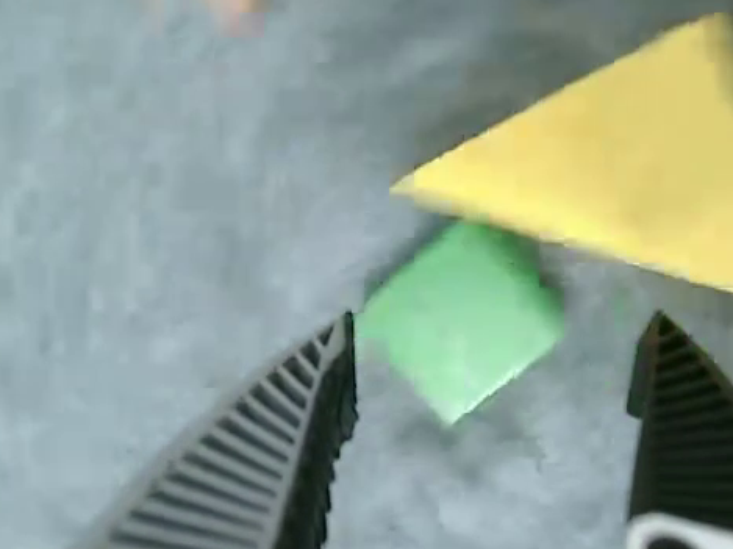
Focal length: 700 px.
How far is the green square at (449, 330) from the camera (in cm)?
15.8
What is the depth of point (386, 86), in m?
0.154
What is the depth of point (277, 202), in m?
0.164
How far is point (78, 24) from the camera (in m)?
0.160
